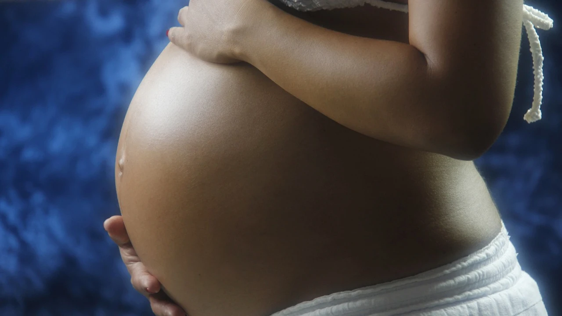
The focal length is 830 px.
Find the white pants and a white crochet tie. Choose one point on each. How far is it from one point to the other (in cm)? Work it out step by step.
White pants: at (442, 289), depth ≈ 75.5 cm
White crochet tie: at (538, 57), depth ≈ 81.8 cm
Gap in the image plane ≈ 24.2 cm
Depth gap = 81.8 − 75.5 = 6.3 cm
Straight-line distance = √(gap in the image plane² + depth gap²) = √(24.2² + 6.3²) = 25.0 cm
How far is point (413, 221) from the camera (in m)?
0.752
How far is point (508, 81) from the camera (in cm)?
66.1
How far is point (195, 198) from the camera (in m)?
0.786
